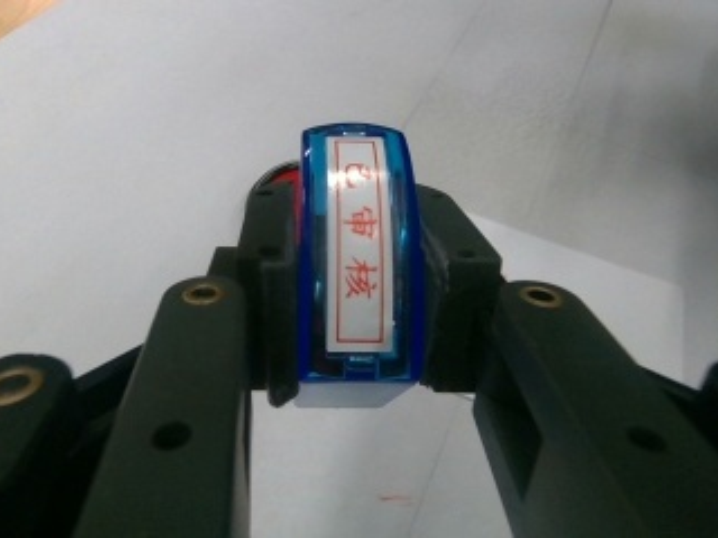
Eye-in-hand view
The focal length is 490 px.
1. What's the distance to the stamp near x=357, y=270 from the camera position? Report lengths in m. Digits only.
0.096
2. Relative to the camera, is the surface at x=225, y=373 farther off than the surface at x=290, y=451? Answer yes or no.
No.
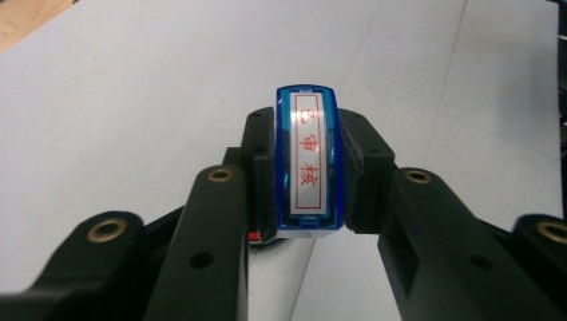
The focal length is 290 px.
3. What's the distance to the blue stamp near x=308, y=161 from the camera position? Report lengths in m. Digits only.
0.099
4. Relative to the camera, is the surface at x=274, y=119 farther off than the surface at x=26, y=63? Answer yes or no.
No.
